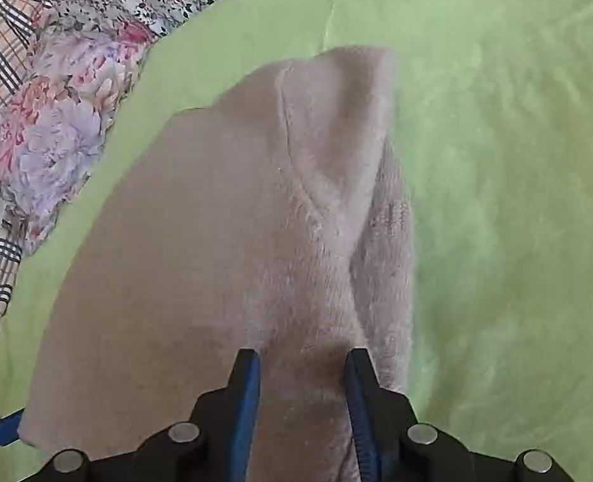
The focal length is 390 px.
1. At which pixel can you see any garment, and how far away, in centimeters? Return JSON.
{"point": [240, 236], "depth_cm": 16.8}
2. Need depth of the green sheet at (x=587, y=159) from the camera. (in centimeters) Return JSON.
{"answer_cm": 14.4}
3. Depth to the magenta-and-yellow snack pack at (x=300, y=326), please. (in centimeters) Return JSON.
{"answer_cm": null}
